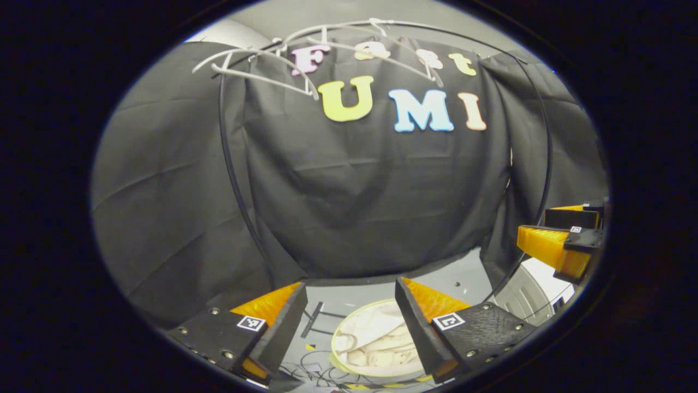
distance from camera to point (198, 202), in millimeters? roughly 612 mm
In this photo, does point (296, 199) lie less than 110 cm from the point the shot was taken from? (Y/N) Y
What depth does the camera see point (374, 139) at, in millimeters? roughly 709 mm
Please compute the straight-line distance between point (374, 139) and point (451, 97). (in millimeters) roughly 479 mm
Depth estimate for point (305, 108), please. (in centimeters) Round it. roughly 68 cm
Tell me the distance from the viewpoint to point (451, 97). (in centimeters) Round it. roughly 60 cm
